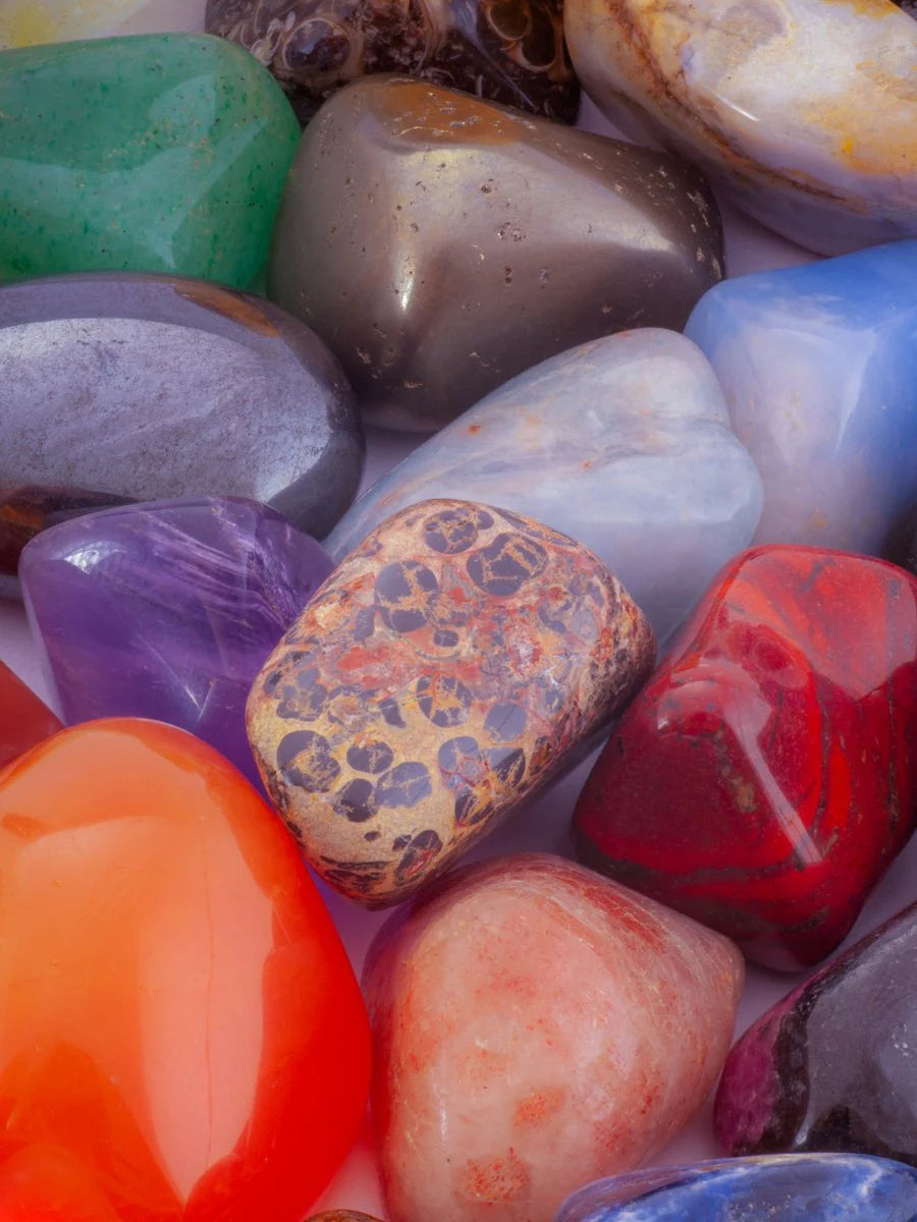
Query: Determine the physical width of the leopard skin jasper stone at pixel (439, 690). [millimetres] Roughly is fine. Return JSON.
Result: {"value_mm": 14}
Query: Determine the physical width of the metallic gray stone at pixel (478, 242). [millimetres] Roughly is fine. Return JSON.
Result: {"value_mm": 18}
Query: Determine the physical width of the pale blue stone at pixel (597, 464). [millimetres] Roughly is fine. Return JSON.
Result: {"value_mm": 17}
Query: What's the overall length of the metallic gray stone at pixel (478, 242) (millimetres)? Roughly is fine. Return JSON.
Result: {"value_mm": 28}
